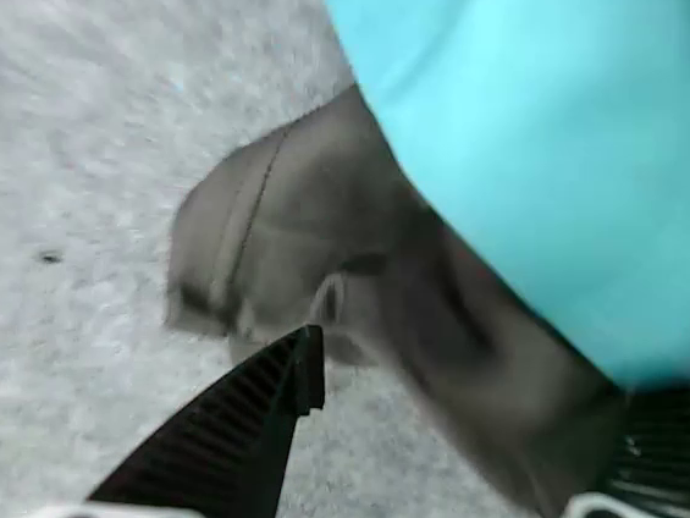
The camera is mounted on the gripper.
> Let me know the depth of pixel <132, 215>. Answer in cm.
Around 17cm.
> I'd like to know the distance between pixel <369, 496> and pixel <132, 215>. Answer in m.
Looks like 0.14m.
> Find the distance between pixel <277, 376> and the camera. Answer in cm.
Depth: 11cm.
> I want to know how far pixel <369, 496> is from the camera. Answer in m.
Estimated at 0.22m.
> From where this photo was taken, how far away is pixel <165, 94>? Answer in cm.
I'd estimate 15cm.
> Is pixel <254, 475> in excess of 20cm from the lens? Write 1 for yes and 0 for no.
0
